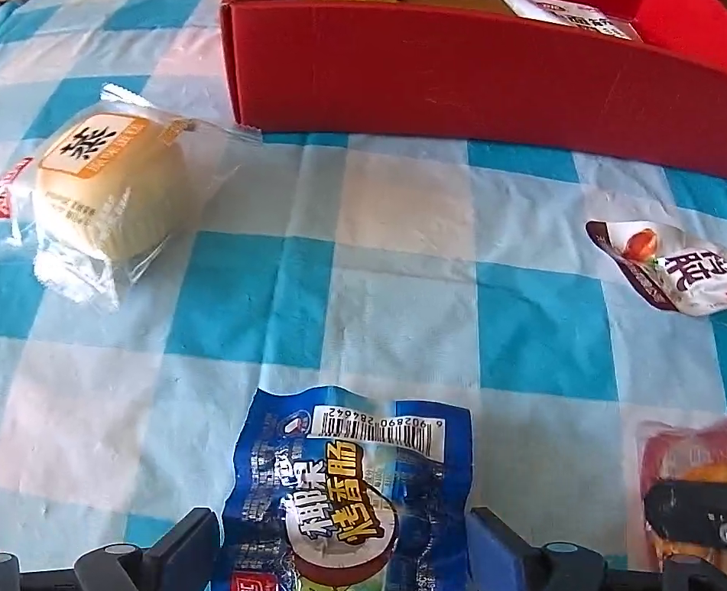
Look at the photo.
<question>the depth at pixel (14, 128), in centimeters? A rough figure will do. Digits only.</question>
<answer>26</answer>
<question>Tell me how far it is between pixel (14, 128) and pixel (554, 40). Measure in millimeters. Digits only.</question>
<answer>265</answer>
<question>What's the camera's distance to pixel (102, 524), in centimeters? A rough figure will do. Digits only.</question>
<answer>15</answer>
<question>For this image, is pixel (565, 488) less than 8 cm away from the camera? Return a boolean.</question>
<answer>False</answer>
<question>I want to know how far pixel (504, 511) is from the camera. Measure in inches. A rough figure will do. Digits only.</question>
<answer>7</answer>
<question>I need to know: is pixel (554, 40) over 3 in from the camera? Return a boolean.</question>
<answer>True</answer>
